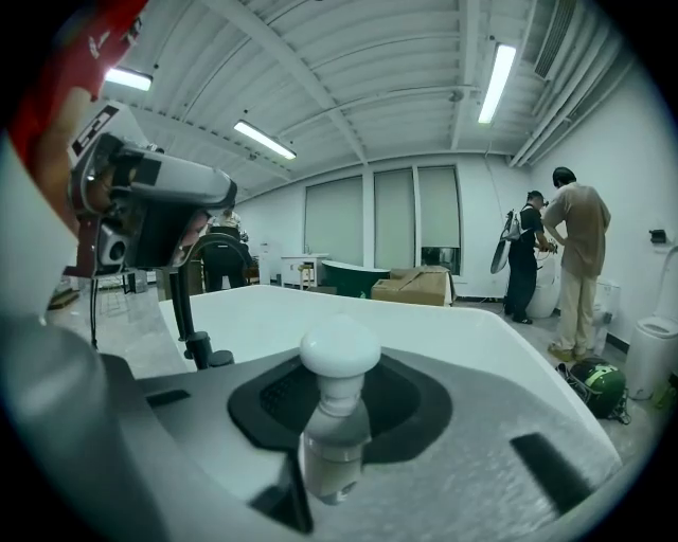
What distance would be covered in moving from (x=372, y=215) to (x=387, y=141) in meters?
1.49

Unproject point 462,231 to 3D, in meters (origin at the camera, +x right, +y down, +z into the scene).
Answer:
(2.189, -0.657, 2.434)

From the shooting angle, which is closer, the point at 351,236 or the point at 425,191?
the point at 425,191

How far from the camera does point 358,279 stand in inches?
103.77

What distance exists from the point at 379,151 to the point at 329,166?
1153 mm

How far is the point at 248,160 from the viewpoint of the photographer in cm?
250.3

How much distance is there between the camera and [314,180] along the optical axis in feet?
12.29

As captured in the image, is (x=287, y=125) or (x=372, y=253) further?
(x=372, y=253)

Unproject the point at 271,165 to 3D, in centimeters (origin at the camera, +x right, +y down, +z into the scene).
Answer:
(-159.9, -238.1, 318.8)

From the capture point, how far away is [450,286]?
1.35 meters

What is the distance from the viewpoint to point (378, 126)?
2129 mm

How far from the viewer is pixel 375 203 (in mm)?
3180

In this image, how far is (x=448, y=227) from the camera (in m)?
2.60

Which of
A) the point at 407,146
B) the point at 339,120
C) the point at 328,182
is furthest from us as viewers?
the point at 328,182

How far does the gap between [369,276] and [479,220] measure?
225.3cm

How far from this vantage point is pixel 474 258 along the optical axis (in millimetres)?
2349

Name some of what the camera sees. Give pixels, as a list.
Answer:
- bathtub (317, 312)
- bottle (337, 408)

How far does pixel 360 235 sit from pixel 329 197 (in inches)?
49.27
